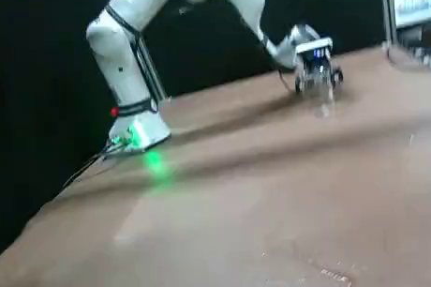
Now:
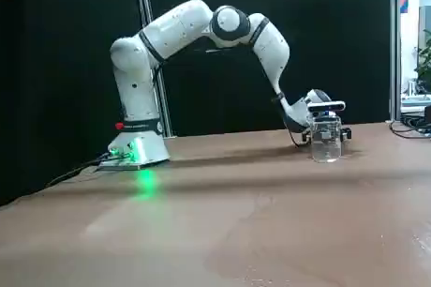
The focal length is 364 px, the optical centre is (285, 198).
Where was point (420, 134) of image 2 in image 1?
[418, 62]
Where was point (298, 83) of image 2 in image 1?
[284, 19]
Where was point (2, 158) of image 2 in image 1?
[16, 173]
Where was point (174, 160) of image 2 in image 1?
[176, 135]
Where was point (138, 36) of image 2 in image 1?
[108, 12]
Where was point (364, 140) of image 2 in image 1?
[359, 77]
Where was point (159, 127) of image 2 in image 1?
[153, 104]
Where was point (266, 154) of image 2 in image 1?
[264, 112]
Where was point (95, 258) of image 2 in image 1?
[130, 271]
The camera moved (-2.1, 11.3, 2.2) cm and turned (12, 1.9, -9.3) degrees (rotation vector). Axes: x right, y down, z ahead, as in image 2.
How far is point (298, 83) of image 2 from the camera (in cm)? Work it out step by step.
In image 1: (284, 19)
Lens distortion: small
Without the rotation = (284, 19) rotated by (-12, -1.9, 9.3) degrees = (293, 107)
Parallax in y = 107 - 83 = 24 px
Pixels from centre = 107 - 198 = -91 px
Depth = (focal length · move down - pixels from centre · move ahead) / parallax = (364 · 11.3 - (-91) · 2.2) / 24 = (4113.2 - (-200.2)) / 24 = 4313.4 / 24 = 179.7 cm
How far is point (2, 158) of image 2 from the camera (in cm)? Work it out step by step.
In image 1: (16, 173)
Lens distortion: small
Without the rotation = (16, 173) rotated by (-12, -1.9, 9.3) degrees = (0, 204)
Parallax in y = 204 - 158 = 46 px
Pixels from centre = 204 - 198 = 6 px
Depth = (focal length · move down - pixels from centre · move ahead) / parallax = (364 · 11.3 - 6 · 2.2) / 46 = (4113.2 - 13.2) / 46 = 4100 / 46 = 89.1 cm
